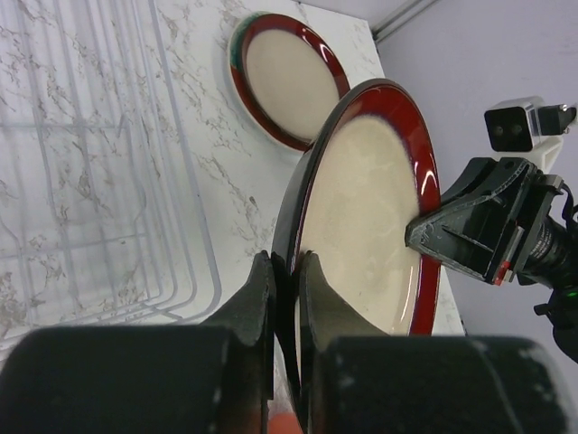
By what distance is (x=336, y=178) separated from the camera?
185mm

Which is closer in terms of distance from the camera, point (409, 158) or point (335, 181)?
point (335, 181)

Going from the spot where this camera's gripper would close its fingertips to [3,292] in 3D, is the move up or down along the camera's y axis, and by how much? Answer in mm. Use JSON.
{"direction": "down", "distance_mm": 42}

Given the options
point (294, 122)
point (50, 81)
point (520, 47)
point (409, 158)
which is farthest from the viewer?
point (520, 47)

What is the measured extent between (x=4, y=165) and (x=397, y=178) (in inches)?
12.90

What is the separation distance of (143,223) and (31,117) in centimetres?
13.8

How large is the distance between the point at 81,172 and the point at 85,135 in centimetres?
3.9

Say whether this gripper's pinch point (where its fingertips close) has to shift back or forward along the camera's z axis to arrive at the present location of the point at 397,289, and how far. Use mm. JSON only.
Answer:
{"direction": "forward", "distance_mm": 106}

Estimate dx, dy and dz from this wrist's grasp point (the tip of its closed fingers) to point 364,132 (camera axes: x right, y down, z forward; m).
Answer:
(0.042, -0.068, 0.054)

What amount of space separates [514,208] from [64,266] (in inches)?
14.98

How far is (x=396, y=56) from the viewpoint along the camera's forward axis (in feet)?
2.520

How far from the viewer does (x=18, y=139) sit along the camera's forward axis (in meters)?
0.312

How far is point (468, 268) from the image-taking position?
0.271 m

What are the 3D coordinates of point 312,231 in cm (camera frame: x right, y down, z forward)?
(0.8, 0.6, 16.6)

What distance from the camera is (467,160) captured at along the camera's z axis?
0.711m

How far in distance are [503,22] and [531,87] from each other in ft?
0.412

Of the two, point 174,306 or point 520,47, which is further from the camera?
point 520,47

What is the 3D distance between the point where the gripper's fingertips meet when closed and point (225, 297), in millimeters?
276

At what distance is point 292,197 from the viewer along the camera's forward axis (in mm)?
130

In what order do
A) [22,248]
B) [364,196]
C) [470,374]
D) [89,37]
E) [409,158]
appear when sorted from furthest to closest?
[89,37] → [22,248] → [409,158] → [364,196] → [470,374]

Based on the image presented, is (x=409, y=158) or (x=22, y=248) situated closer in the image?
(x=409, y=158)

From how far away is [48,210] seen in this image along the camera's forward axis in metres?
0.315

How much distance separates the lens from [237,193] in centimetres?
44.4

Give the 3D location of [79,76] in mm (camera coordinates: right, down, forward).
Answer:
(-218, -144, 355)

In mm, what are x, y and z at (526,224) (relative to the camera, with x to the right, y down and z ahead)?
(180, 5, 272)

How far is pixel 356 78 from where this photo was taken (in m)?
0.660

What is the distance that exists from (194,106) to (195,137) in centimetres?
4.2
